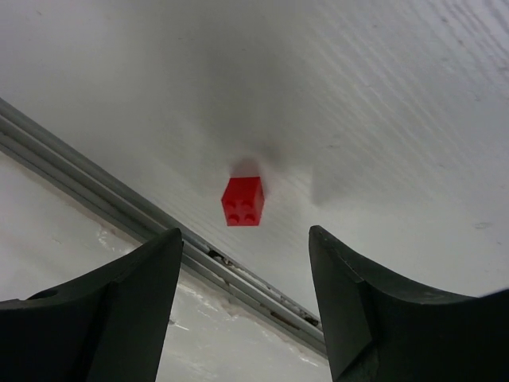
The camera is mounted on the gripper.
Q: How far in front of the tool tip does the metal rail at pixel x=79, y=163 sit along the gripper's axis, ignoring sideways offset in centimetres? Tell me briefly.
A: Approximately 4.1 centimetres.
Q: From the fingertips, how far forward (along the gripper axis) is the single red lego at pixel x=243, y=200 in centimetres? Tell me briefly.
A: Approximately 0.8 centimetres.
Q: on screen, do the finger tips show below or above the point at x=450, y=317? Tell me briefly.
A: The finger tips appear above the point at x=450, y=317 in the frame.
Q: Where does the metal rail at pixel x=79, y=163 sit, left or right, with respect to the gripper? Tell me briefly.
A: Pretty sure it's left.
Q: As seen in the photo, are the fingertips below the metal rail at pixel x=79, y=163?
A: Yes.
